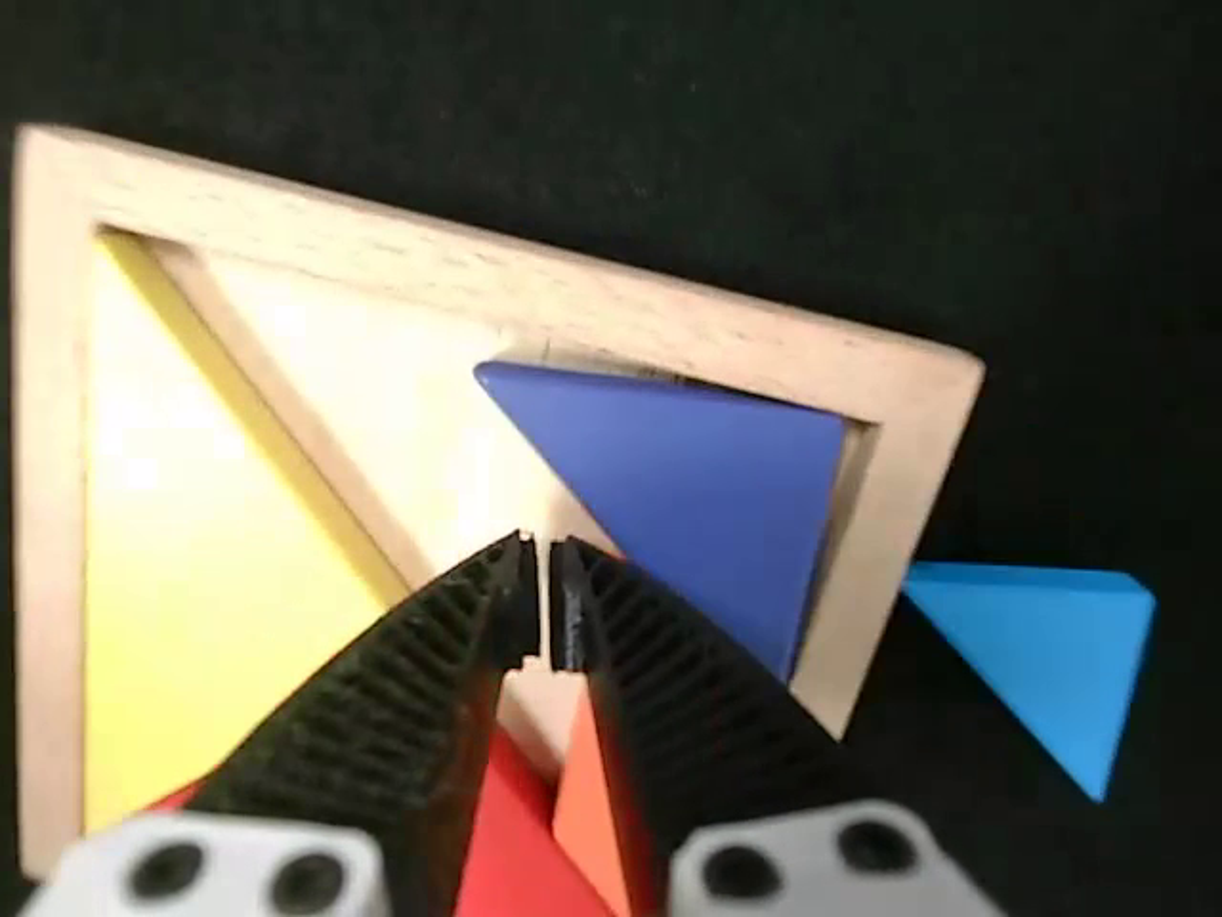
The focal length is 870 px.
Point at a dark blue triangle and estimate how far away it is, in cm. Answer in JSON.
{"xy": [707, 495], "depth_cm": 11.5}
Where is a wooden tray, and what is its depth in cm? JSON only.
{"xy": [575, 287], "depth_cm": 10.8}
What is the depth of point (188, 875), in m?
0.074
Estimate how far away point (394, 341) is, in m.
0.118
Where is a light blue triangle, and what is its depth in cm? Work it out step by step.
Location: (1041, 640)
Edges: (996, 694), (1126, 575)
Span in the image = √((1126 - 996)² + (694 - 575)²) = 176 px
Real span ≈ 2.4 cm
Depth = focal length × real span / span in the image = 870 × 2.4 / 176 = 11.9 cm
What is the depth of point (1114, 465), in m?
0.118
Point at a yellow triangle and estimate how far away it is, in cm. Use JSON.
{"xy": [189, 575], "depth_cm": 12.6}
